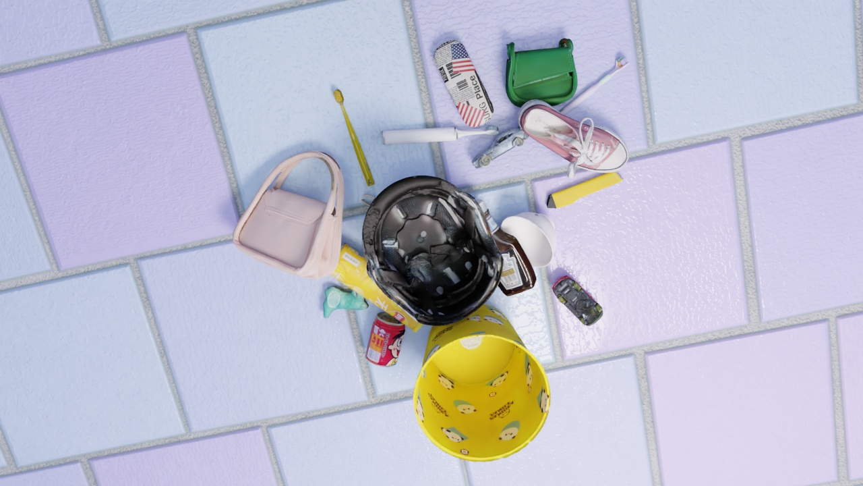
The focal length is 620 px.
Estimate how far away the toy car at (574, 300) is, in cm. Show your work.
Opposite edges: (557, 280), (598, 320)
Physical span across the line of sight ~ 11.4 cm
Span in pixels = sqrt((598 - 557)**2 + (320 - 280)**2) = 57 px
Distance from the camera = focal length * physical span / span in pixels = 620 * 11.4 / 57 = 124.0 cm
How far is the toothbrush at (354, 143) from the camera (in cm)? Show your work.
Opposite edges: (335, 88), (371, 186)
Physical span across the line of sight ~ 19.7 cm
Span in pixels = sqrt((371 - 335)**2 + (186 - 88)**2) = 104 px
Distance from the camera = focal length * physical span / span in pixels = 620 * 19.7 / 104 = 117.4 cm
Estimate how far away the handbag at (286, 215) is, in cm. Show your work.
Opposite edges: (311, 151), (311, 278)
Physical span across the line of sight ~ 23.7 cm
Span in pixels = 278 - 151 = 127 px
Distance from the camera = focal length * physical span / span in pixels = 620 * 23.7 / 127 = 115.7 cm
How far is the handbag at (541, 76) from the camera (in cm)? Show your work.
Opposite edges: (505, 74), (577, 75)
Physical span across the line of sight ~ 13.0 cm
Span in pixels = sqrt((577 - 505)**2 + (75 - 74)**2) = 72 px
Distance from the camera = focal length * physical span / span in pixels = 620 * 13.0 / 72 = 111.9 cm
